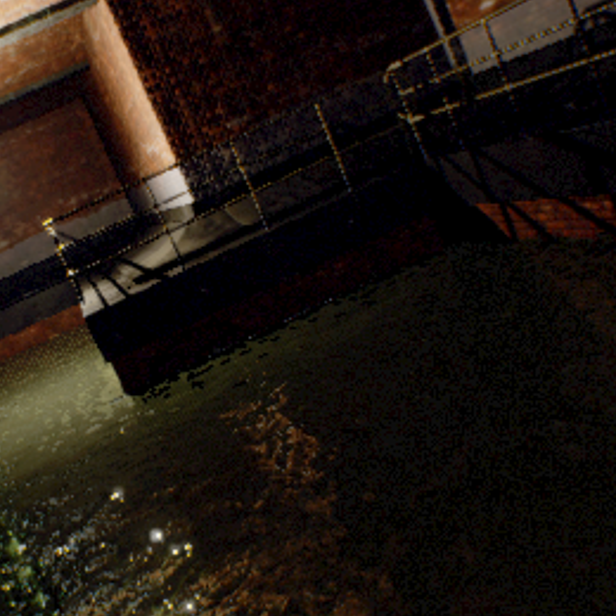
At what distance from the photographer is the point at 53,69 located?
15.7m

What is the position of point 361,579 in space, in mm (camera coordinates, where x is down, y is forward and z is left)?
(3568, 10507, -578)

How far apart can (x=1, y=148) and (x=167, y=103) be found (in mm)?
10587

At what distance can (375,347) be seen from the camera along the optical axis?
10.9 metres

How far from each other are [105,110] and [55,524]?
32.4 feet

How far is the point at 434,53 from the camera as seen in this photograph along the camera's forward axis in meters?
13.2

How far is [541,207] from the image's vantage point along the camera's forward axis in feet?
29.8

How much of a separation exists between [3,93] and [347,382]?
10246 millimetres

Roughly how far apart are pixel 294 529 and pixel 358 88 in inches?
276

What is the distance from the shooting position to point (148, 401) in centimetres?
996

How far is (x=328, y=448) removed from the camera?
1082 centimetres

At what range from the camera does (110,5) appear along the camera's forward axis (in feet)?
37.5

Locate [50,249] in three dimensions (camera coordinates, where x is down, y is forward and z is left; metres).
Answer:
(-1.70, 20.86, 7.48)

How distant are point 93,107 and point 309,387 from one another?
11966 millimetres

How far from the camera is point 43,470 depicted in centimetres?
1904

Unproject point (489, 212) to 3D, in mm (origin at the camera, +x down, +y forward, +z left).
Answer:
(-1194, 10059, -2076)

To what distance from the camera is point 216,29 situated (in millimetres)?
11995
